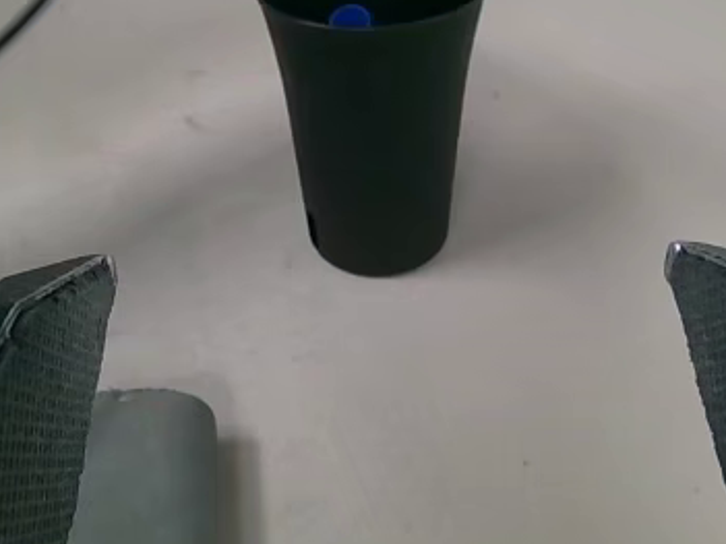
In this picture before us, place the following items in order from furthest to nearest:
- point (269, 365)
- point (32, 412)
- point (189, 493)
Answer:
point (269, 365)
point (189, 493)
point (32, 412)

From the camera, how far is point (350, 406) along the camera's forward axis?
11.20 inches

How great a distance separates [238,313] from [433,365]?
0.08 meters

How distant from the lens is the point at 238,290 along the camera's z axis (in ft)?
1.09

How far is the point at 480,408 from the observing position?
0.28 m

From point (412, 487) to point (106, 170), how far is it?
0.23 meters

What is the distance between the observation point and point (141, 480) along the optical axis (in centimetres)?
24.2

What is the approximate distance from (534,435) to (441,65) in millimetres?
126

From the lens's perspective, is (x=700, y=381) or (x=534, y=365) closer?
(x=700, y=381)

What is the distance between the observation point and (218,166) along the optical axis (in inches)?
15.65

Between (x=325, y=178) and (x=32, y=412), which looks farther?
(x=325, y=178)

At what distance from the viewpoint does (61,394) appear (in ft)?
0.27

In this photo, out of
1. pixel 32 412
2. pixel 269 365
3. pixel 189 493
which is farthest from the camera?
pixel 269 365

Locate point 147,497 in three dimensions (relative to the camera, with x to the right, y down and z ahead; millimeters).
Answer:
(-63, 66, 240)

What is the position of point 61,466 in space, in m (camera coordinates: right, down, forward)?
(-0.031, 0.020, 0.082)

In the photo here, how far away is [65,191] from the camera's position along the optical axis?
388 mm

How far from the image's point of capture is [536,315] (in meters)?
0.32

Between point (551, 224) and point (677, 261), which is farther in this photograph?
point (551, 224)

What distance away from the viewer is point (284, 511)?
253 millimetres

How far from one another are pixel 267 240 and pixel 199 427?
11.6cm

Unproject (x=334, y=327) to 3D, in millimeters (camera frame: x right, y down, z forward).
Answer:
(-12, 21, 314)

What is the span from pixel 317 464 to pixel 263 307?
79 mm

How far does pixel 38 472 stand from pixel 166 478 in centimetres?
17.5
